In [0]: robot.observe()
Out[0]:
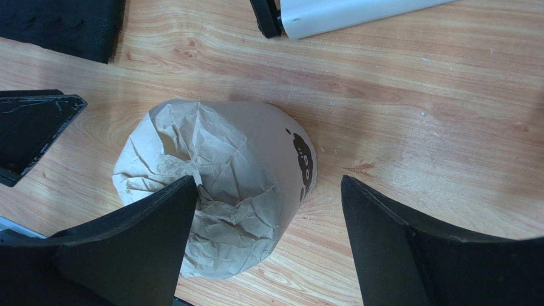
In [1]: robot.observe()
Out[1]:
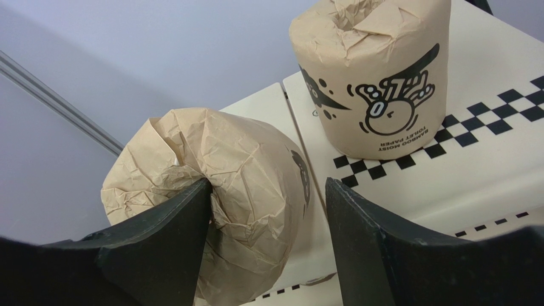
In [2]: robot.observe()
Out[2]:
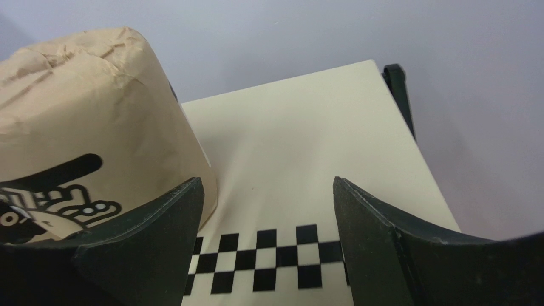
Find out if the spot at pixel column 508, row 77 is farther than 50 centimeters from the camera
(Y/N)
N
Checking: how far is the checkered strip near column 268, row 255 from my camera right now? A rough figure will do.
16 centimeters
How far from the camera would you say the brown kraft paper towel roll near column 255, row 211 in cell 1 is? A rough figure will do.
13 centimeters
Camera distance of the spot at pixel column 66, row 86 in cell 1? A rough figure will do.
67 centimeters
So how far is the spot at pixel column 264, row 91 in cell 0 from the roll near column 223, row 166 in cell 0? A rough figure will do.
13 centimeters
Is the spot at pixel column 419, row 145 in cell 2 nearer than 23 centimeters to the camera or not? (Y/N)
N
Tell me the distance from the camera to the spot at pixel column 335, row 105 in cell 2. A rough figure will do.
23 centimeters
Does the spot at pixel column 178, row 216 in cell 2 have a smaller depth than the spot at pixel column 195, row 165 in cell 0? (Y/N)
Y
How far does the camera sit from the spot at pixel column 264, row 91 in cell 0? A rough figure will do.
25 centimeters
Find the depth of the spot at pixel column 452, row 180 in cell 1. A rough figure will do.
21 centimeters
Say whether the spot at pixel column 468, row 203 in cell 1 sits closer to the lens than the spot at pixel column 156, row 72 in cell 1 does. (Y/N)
Y
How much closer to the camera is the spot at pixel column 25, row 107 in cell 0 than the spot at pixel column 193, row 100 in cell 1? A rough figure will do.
42 centimeters
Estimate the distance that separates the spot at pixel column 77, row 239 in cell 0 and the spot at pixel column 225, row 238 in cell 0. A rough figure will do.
8 centimeters
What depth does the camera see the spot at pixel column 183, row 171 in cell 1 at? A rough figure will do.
14 centimeters
